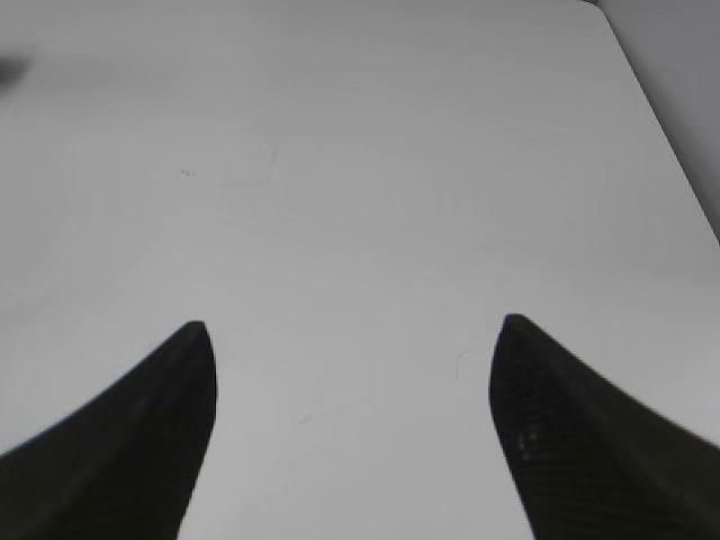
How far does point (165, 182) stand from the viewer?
428 millimetres

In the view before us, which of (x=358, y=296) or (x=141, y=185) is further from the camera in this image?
(x=141, y=185)

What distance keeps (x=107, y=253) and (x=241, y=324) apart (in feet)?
0.37

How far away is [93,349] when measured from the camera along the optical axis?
34.3cm

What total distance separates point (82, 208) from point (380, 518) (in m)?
0.30

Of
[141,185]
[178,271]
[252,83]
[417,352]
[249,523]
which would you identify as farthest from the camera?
[252,83]

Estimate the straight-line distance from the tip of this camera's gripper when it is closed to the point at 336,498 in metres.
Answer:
0.20

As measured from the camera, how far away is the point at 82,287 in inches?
14.57

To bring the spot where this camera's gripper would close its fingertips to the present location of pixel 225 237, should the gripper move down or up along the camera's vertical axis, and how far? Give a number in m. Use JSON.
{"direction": "up", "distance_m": 0.034}

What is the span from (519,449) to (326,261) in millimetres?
287

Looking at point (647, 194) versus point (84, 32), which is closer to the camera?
point (647, 194)

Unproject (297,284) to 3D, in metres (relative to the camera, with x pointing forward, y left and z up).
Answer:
(0.376, 0.044, -0.024)

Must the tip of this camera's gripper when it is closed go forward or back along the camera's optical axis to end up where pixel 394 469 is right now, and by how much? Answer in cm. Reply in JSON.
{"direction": "forward", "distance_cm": 18.3}

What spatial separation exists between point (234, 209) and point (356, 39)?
0.783 feet

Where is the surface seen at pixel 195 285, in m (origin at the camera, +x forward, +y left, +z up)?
(0.373, 0.113, -0.024)

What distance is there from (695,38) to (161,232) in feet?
1.48

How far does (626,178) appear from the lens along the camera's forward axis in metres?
0.44

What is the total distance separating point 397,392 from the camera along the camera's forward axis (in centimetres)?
33.1

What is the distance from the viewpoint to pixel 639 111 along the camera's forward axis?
0.49 m

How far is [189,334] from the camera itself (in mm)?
109

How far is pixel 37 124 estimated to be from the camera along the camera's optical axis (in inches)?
18.28

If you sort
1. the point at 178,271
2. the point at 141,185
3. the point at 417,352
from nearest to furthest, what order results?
the point at 417,352
the point at 178,271
the point at 141,185

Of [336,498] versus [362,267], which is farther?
[362,267]

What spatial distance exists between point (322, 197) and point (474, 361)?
16.9cm

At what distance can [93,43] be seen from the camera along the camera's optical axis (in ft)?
1.75

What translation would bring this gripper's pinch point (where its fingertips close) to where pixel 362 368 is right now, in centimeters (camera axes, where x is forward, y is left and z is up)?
(21.9, -0.1, -4.8)

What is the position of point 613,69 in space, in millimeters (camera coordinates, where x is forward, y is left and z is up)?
(527, -238, 171)
